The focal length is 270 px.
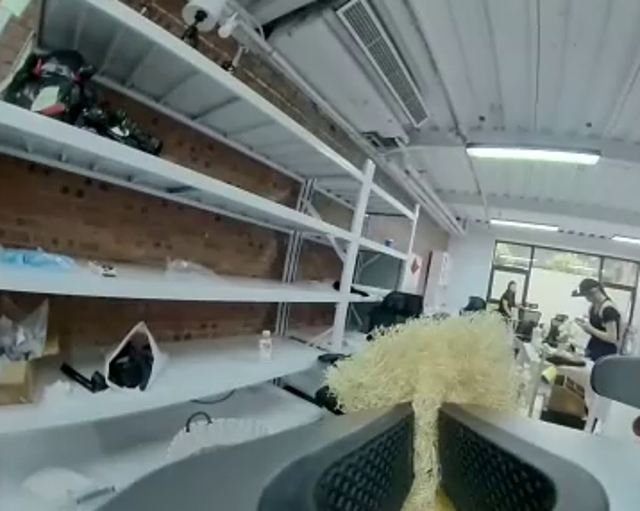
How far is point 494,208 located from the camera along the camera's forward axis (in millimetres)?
3869

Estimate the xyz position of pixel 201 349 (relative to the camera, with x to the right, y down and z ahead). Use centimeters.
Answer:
(-72.8, 53.6, 161.3)

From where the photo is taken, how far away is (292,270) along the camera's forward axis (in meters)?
2.295

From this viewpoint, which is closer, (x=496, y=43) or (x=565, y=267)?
(x=496, y=43)

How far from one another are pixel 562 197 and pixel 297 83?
393.8 centimetres

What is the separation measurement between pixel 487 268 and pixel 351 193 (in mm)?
4044

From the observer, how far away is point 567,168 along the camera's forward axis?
2.262m

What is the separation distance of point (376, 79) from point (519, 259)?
4661 mm

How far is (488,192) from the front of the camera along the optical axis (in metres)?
3.831

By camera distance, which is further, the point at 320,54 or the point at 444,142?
the point at 444,142

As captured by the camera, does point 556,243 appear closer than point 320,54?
No

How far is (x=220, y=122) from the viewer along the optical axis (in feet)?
5.018

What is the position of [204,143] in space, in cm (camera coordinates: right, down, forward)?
(-73.8, -67.7, 168.7)

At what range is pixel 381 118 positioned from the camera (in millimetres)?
2274

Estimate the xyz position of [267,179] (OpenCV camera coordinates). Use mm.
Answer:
(-401, -556, 2070)

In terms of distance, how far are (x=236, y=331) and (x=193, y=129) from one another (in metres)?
1.371

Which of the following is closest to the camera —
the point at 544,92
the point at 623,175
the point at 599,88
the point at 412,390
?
the point at 412,390

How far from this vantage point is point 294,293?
1.550 meters

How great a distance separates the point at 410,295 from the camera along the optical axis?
6.362ft

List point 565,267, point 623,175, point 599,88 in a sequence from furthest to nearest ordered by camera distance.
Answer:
point 565,267 → point 623,175 → point 599,88

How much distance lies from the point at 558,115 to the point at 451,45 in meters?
1.180

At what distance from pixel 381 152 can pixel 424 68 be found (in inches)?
42.93

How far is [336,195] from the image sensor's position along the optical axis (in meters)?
2.669
